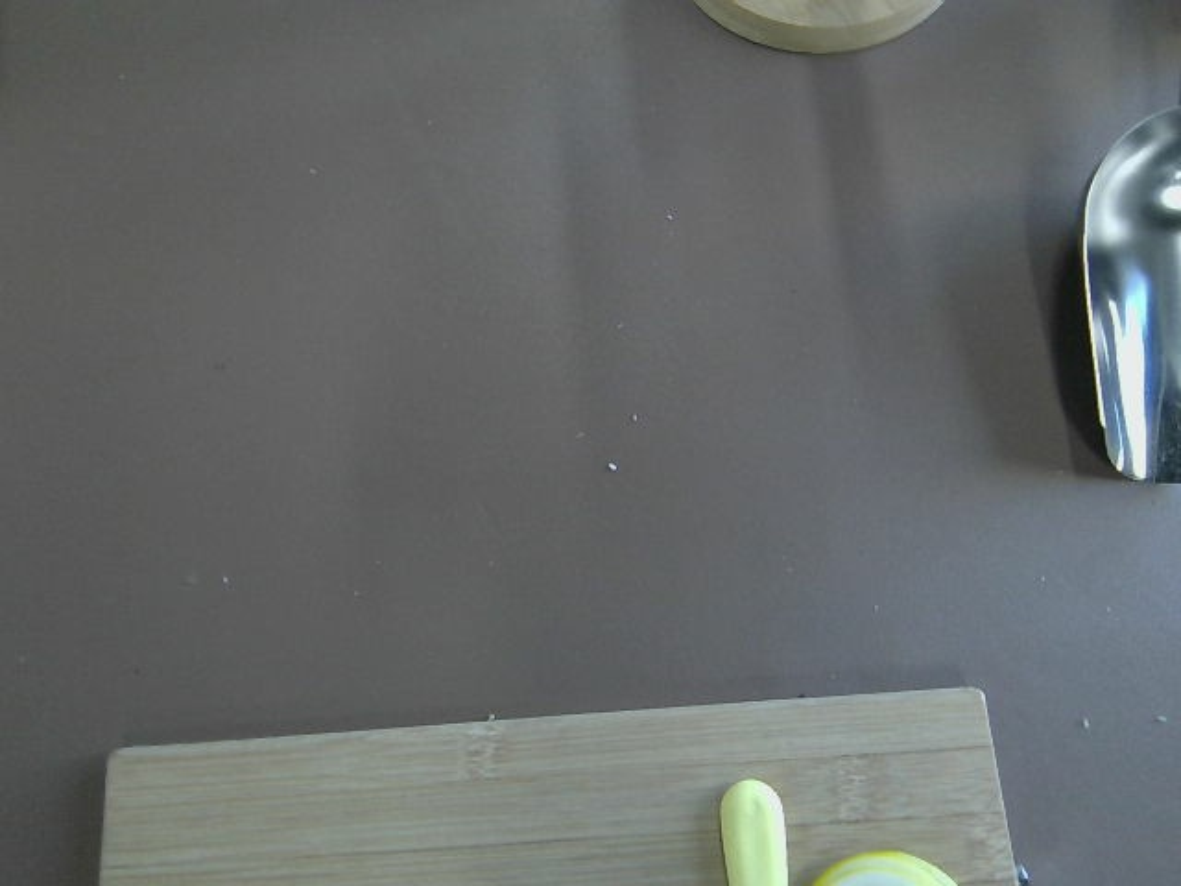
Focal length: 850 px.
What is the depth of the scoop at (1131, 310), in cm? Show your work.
True size ≈ 14.0 cm
Opposite edges: (1131, 130), (1131, 477)
Apparent size = 477 - 130 = 347 px
Depth = focal length × true size / apparent size = 850 × 14.0 / 347 = 34.3 cm
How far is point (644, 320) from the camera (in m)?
0.369
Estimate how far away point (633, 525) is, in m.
0.346
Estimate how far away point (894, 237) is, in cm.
37.5
